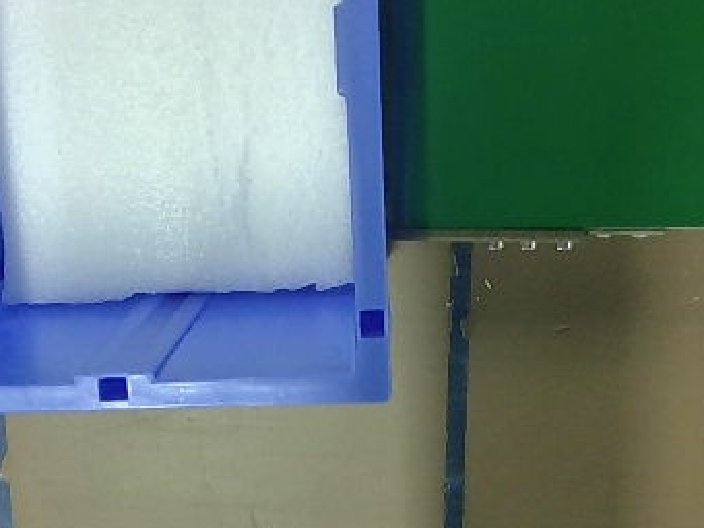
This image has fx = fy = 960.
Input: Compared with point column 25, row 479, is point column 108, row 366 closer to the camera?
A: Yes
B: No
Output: A
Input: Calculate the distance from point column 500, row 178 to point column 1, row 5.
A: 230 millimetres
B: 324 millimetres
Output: A
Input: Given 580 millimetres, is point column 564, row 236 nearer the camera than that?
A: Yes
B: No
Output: A
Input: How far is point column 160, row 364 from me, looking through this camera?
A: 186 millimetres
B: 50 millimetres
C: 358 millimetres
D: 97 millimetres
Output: C
